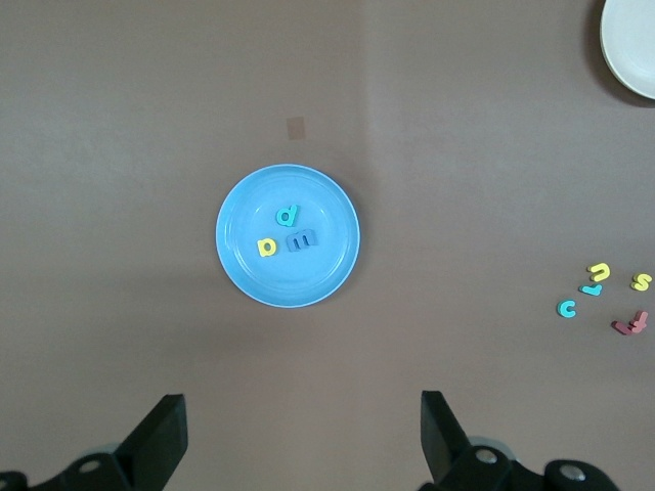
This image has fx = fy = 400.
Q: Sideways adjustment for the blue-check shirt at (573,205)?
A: I don't see any blue-check shirt in this image.
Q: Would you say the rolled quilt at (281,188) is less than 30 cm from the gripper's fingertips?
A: There isn't a rolled quilt in this view.
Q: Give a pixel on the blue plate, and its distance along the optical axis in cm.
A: (247,281), 56.6 cm
